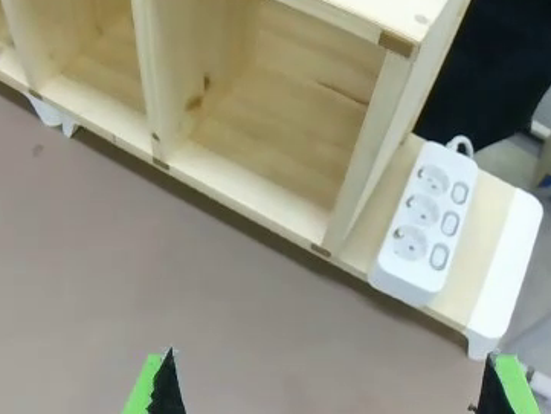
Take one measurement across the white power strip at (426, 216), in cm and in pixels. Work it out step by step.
True span ≈ 7.0 cm
Endpoints: (398, 204), (462, 231)
Span in pixels = √((462 - 398)² + (231 - 204)²) = 69 px
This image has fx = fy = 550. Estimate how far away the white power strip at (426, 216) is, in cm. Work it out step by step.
Distance = focal length · true span / span in pixels = 550 · 7.0 / 69 = 55.8 cm
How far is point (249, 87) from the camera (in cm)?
62.2
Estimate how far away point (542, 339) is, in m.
1.310
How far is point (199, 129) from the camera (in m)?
0.584
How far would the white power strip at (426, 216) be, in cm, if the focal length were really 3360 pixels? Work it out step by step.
Distance = focal length · true span / span in pixels = 3360 · 7.0 / 69 = 340.9 cm
